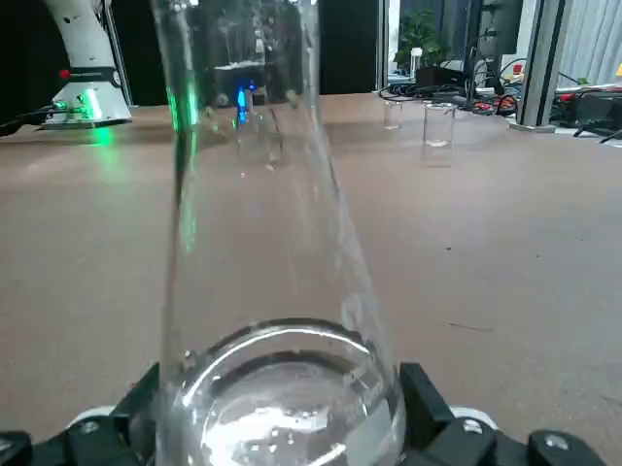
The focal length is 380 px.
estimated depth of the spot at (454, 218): 31.5 cm
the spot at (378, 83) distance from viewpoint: 178.0 cm
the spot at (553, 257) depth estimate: 24.8 cm
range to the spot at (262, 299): 21.7 cm
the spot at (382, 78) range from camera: 176.6 cm
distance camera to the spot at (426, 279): 23.1 cm
